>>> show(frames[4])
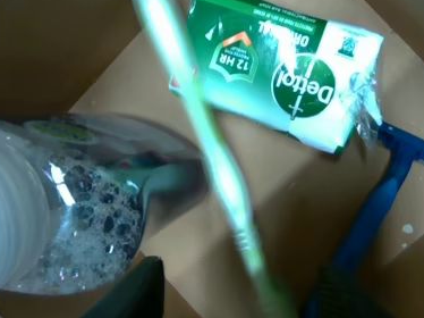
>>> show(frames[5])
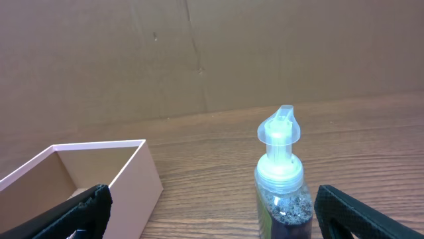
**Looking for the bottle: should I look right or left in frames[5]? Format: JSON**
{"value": "right"}

